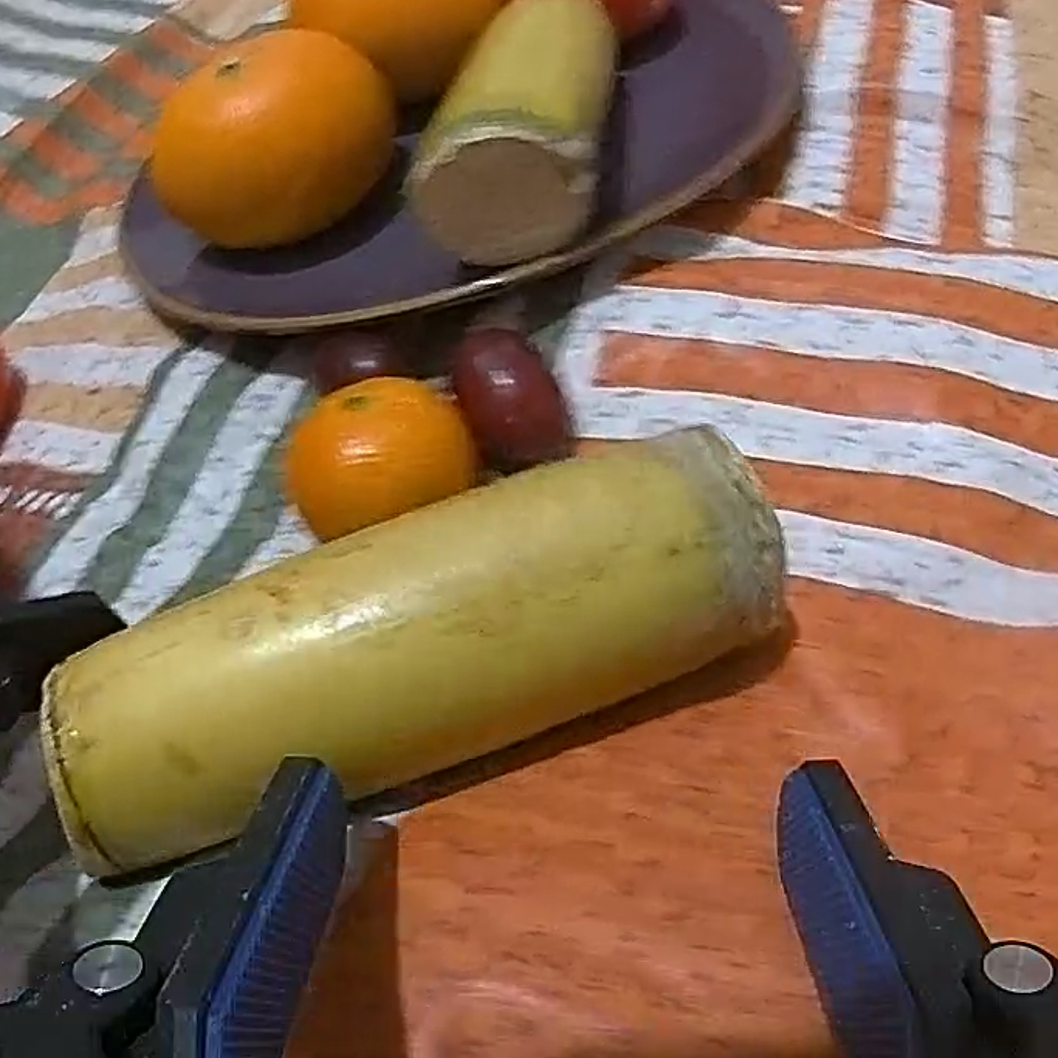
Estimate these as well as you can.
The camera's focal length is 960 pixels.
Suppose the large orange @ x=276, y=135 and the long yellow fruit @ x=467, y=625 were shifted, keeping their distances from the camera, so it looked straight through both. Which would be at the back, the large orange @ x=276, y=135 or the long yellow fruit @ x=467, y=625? The large orange.
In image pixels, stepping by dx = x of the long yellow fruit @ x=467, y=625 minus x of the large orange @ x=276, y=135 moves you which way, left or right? Right.
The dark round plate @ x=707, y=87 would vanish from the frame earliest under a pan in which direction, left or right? Left.
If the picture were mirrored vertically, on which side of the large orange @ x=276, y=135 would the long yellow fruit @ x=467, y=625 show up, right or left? Right.
